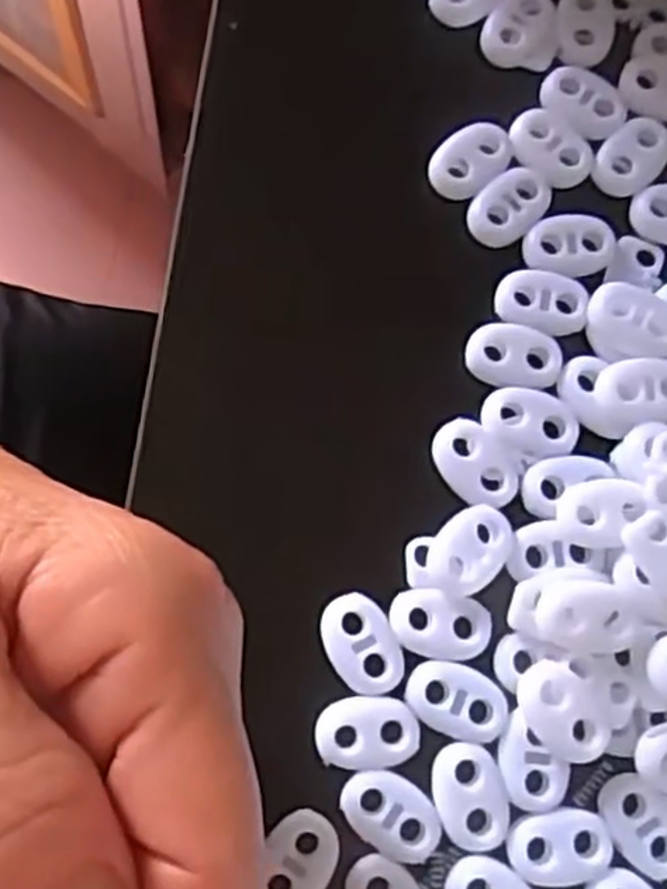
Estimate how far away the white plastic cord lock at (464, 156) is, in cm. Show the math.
Opposite edges: (433, 189), (504, 129)
True size ≈ 2.3 cm
Apparent size = √((504 - 433)² + (189 - 129)²) = 93 px
Focal length ≈ 960 px
Distance from the camera = focal length · true size / apparent size = 960 · 2.3 / 93 = 23.7 cm
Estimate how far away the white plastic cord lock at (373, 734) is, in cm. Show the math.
Opposite edges: (314, 733), (419, 733)
True size ≈ 2.3 cm
Apparent size = 419 - 314 = 105 px
Distance from the camera = focal length · true size / apparent size = 960 · 2.3 / 105 = 21.0 cm
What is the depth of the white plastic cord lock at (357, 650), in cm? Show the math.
Opposite edges: (337, 597), (384, 694)
True size ≈ 2.4 cm
Apparent size = √((384 - 337)² + (694 - 597)²) = 108 px
Distance from the camera = focal length · true size / apparent size = 960 · 2.4 / 108 = 21.3 cm
